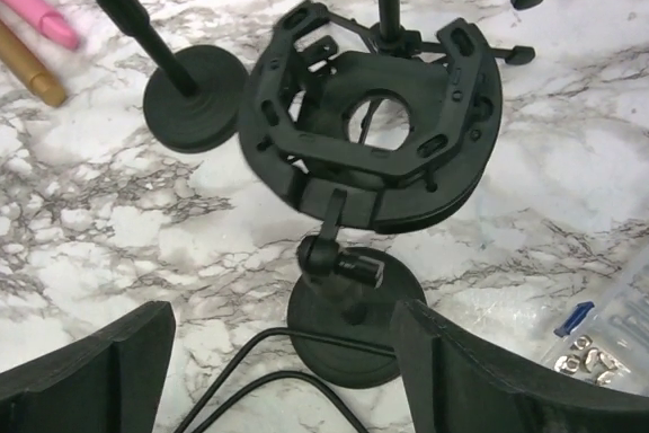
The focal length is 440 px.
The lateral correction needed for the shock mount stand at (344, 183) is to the right.
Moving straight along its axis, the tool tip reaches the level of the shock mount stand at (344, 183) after 6.2cm.
